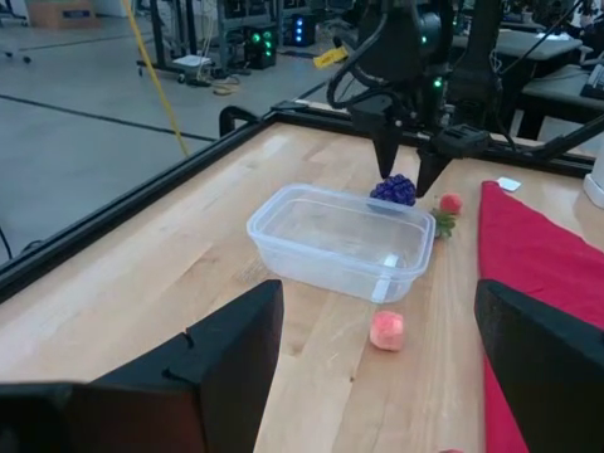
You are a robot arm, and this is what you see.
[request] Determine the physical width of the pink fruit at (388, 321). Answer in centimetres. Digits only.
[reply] 2.6
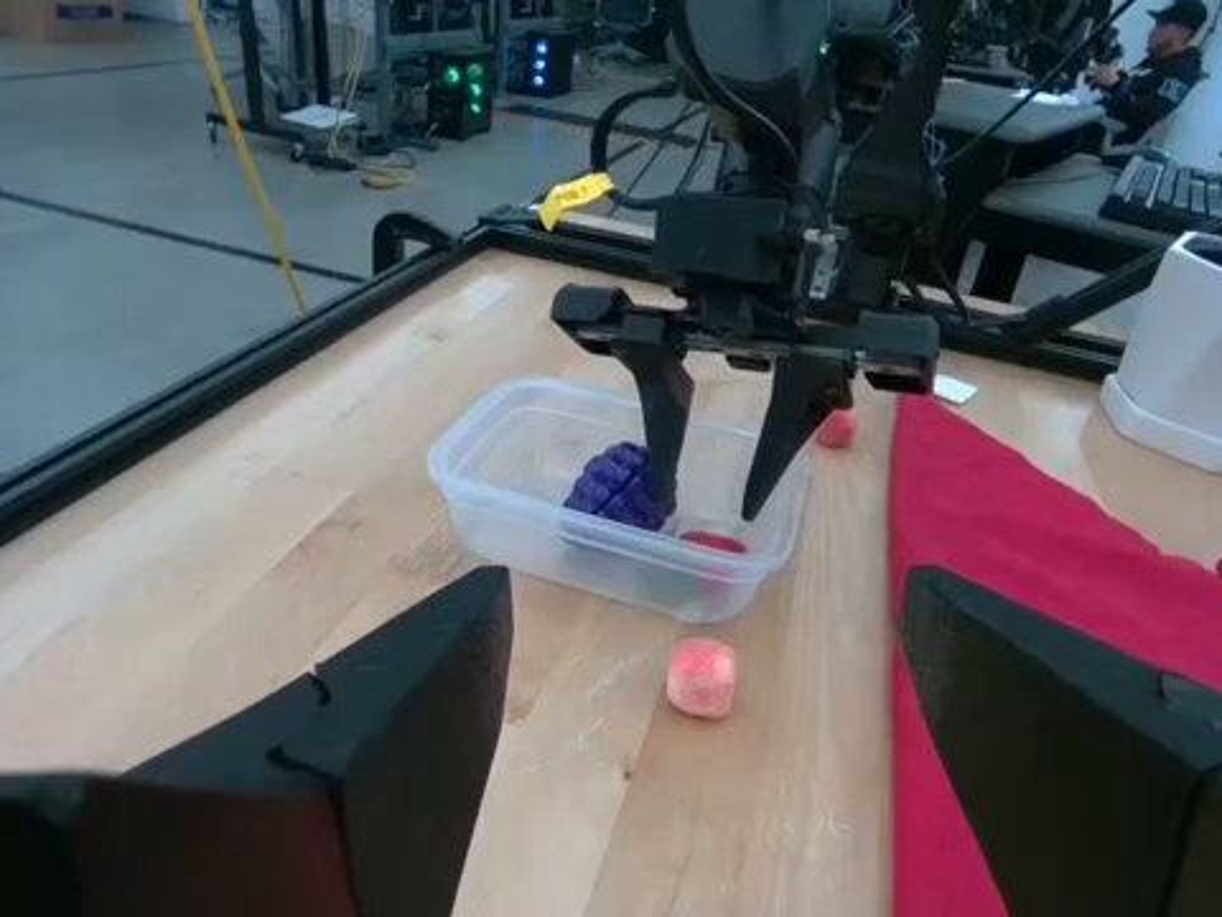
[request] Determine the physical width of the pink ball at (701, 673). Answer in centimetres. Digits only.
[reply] 2.6
